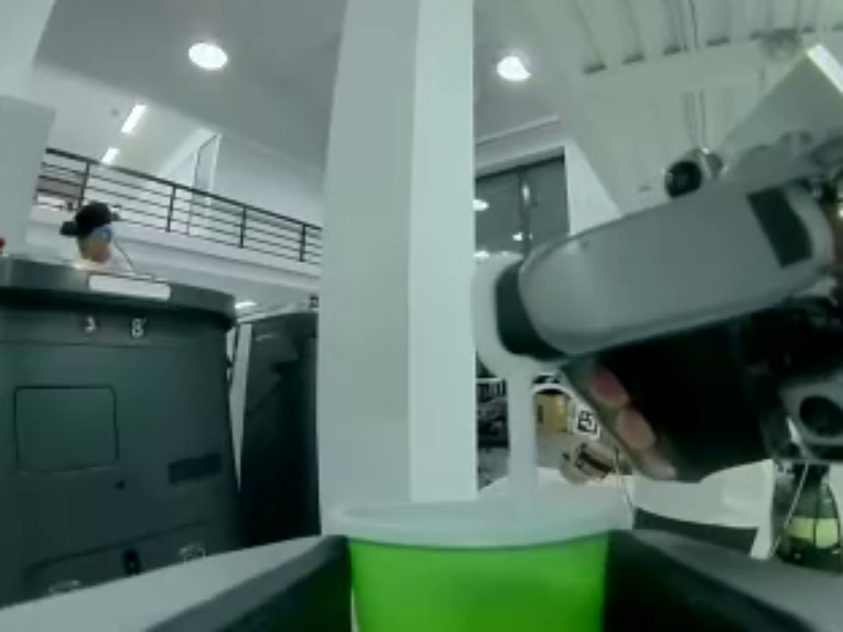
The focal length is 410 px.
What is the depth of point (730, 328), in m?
0.136
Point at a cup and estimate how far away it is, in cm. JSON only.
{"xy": [476, 598], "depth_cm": 6.9}
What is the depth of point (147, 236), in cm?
366.4
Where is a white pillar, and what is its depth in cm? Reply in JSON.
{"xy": [401, 171], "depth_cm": 66.5}
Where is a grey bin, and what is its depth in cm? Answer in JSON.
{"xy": [122, 401], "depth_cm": 51.2}
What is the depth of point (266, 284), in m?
4.746
